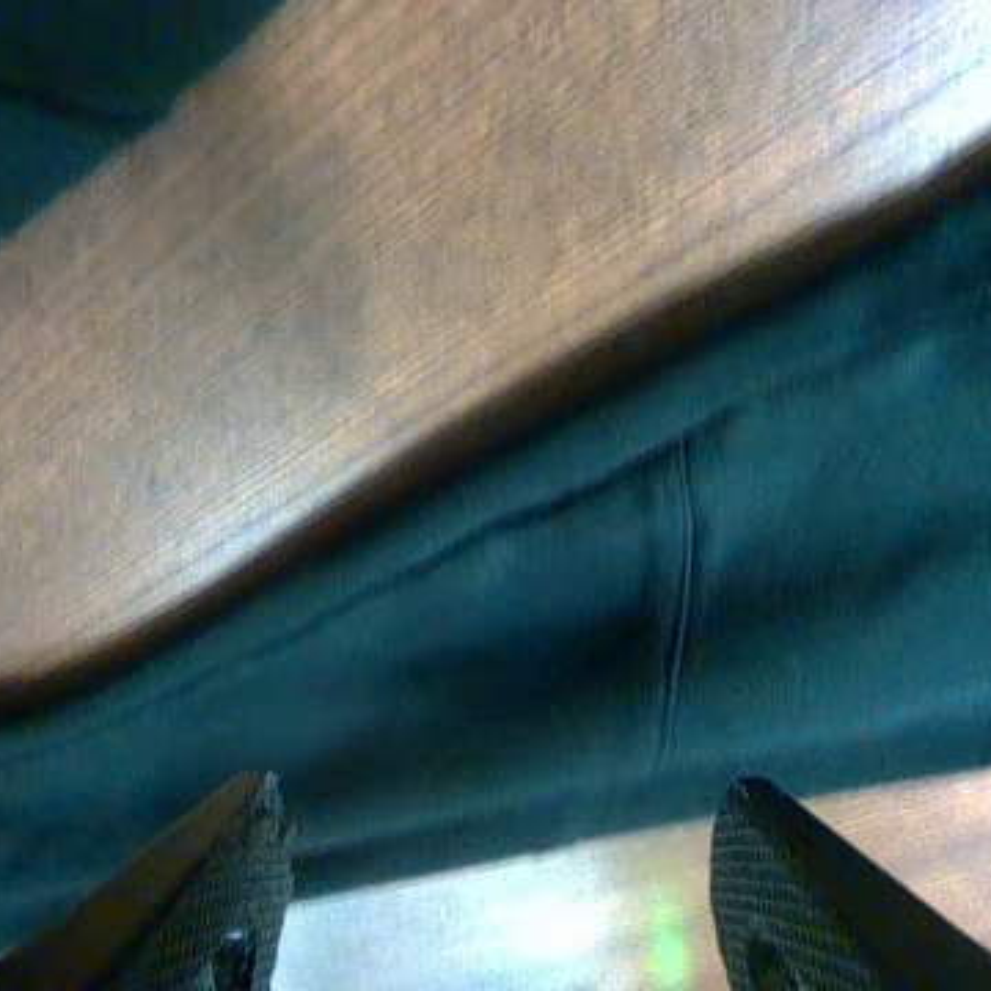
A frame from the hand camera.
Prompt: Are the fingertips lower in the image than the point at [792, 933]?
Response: No.

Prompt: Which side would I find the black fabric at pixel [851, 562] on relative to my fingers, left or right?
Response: Right, no doubt.

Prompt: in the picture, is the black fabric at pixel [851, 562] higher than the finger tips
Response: Yes.

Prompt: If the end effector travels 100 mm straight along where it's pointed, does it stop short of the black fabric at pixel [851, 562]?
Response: No.

